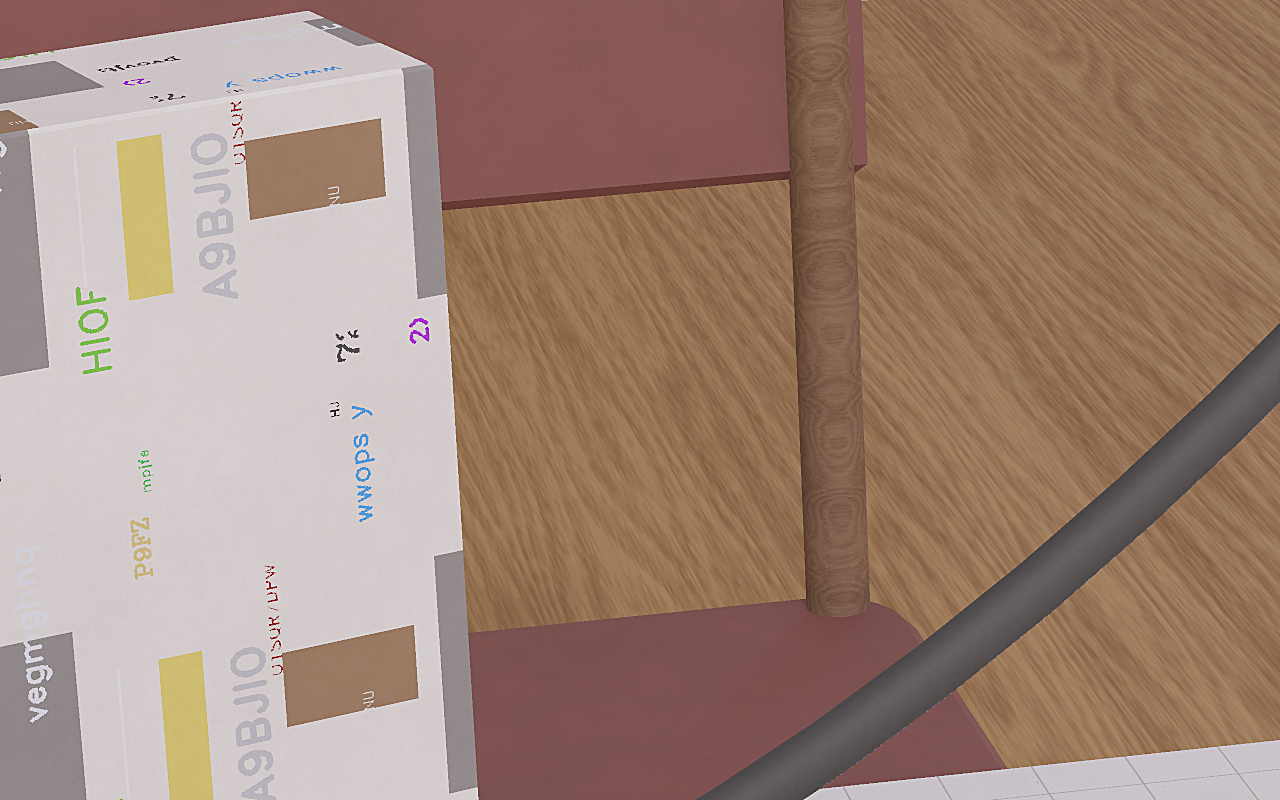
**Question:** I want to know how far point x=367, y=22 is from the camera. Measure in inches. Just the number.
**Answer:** 83.7

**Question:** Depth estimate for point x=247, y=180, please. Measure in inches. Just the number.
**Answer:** 35.2

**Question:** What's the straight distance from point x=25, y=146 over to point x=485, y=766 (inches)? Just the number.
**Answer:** 47.8

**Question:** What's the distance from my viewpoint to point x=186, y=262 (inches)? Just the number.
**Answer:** 35.2

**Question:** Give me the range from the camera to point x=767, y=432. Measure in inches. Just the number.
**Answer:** 157.0

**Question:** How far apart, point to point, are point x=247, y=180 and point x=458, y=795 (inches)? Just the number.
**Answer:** 5.0

